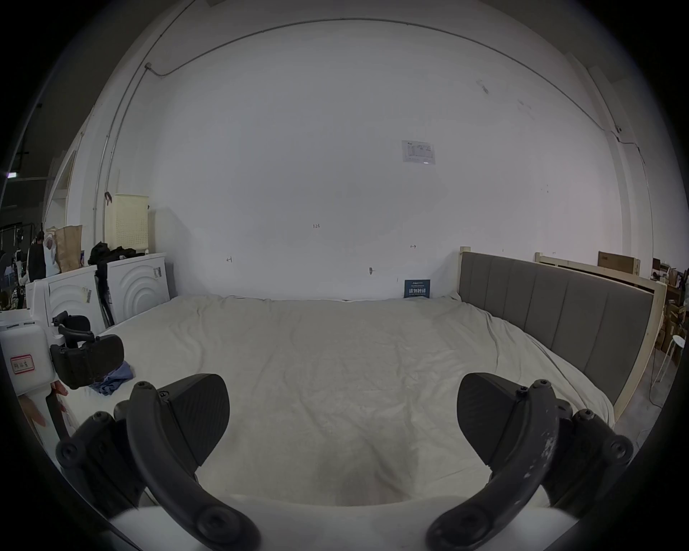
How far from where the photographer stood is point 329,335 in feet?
2.504

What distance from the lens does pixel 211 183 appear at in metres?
1.194

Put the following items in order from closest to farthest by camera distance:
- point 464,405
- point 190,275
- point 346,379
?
1. point 464,405
2. point 346,379
3. point 190,275

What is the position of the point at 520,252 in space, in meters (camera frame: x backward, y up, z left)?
(-1.202, 0.189, -1.376)

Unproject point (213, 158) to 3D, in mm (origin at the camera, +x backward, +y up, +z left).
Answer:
(-1155, 881, 983)

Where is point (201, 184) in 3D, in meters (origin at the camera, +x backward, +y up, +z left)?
(-1.194, 0.698, 1.090)

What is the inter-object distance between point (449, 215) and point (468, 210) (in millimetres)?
156

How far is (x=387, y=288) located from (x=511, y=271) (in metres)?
0.760

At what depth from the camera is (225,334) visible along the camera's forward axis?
2.354 ft

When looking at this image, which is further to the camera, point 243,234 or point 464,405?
point 243,234

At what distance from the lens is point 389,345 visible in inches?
26.49

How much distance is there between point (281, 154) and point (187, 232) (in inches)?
36.94

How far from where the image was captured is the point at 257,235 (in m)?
1.255

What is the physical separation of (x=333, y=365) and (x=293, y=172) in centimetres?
115.0

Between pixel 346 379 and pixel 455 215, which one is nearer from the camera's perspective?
pixel 346 379

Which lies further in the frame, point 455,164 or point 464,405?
point 455,164

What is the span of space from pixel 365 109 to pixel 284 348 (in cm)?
148.6

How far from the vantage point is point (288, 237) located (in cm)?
125.1

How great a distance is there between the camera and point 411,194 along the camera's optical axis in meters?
1.180

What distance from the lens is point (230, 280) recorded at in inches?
51.58

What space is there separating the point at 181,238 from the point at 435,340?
5.992 ft

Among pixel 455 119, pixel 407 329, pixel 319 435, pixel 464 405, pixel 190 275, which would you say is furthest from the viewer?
pixel 190 275

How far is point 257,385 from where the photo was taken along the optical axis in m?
0.454
